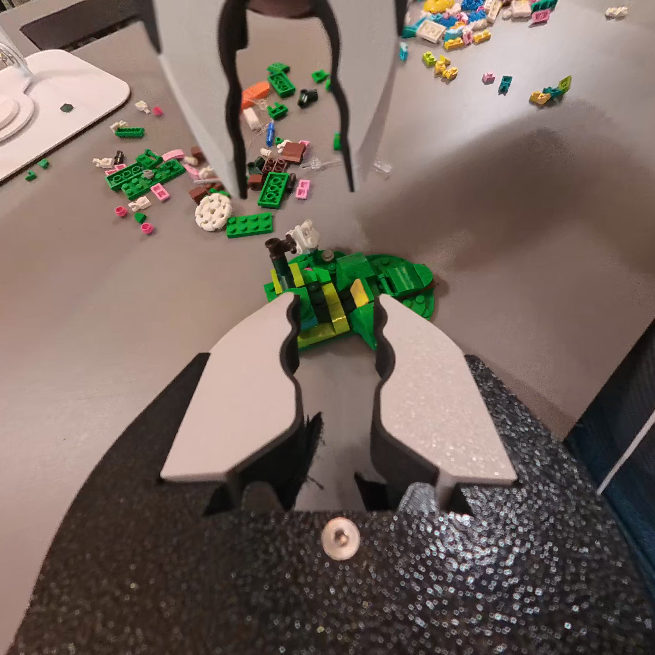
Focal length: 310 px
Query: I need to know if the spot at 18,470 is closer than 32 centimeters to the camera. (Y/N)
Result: Y
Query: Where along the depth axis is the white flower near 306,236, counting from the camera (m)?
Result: ~0.18 meters
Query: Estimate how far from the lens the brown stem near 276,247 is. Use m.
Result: ~0.14 meters
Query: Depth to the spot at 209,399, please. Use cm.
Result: ~8 centimeters
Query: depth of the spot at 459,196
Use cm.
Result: ~22 centimeters
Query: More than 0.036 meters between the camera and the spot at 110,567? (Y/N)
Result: Y
